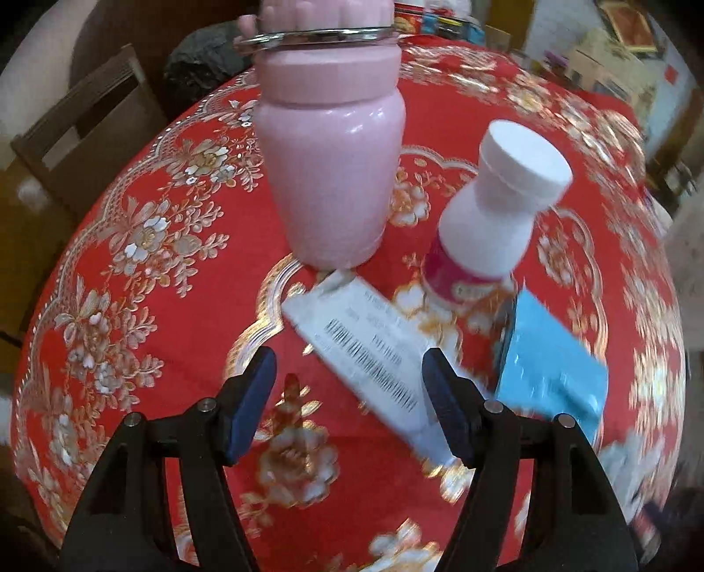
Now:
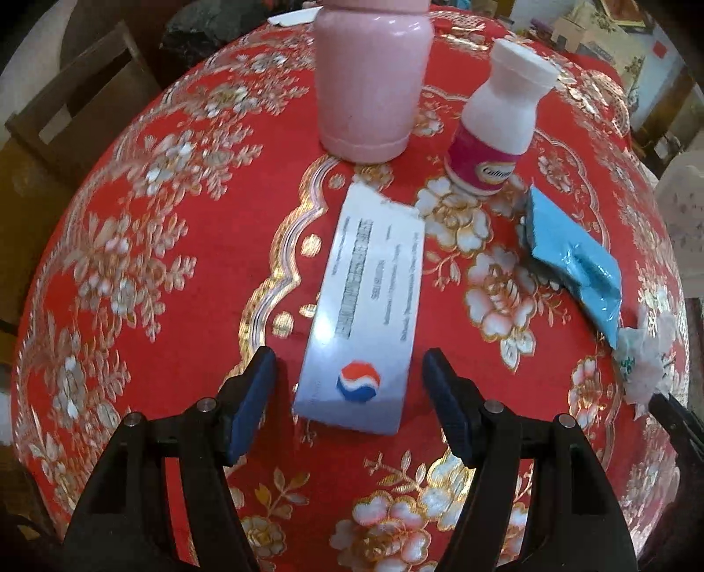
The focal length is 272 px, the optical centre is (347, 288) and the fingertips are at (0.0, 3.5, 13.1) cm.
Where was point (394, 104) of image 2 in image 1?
[357, 208]
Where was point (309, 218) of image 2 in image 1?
[264, 336]
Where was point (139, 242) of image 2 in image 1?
[116, 327]
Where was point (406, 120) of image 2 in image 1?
[376, 222]
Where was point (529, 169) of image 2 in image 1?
[525, 261]
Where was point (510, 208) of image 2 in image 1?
[491, 319]
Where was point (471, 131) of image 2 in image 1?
[446, 245]
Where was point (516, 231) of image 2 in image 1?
[492, 350]
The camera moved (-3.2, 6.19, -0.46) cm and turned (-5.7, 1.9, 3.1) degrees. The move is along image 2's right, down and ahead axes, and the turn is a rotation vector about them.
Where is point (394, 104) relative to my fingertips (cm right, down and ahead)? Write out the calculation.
In image 1: (357, 208)
Lens distortion: too large to triangulate
Estimated depth ≈ 13.6 cm
Right of the camera ≈ 2.8 cm
Down from the camera ≈ -11.2 cm
From the fingertips = (right, down, depth) - fingertips = (2.8, -11.2, 13.6) - (0.0, 3.5, 13.1) = (2.8, -14.7, 0.5) cm
Between the fingers? no
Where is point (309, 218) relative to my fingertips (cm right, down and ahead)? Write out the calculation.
In image 1: (264, 336)
Lens distortion: small
With the camera's turn undone = (264, 336) rotated by (5.7, -1.9, -3.1) degrees = (257, 313)
Disparity in y = 313 - 218 = 95 px
Pixels from centre = 313 - 288 = 25 px
Depth = (focal length · move down - pixels from centre · move ahead) / disparity = (272 · 6.19 - 25 · (-0.46)) / 95 = (1683.68 - (-11.5)) / 95 = 1695.18 / 95 = 17.8 cm
Right of the camera ≈ -2.6 cm
Down from the camera ≈ -4.7 cm
From the fingertips = (right, down, depth) - fingertips = (-2.6, -4.7, 17.8) - (0.0, 3.5, 13.1) = (-2.6, -8.2, 4.7) cm
Between the fingers? no
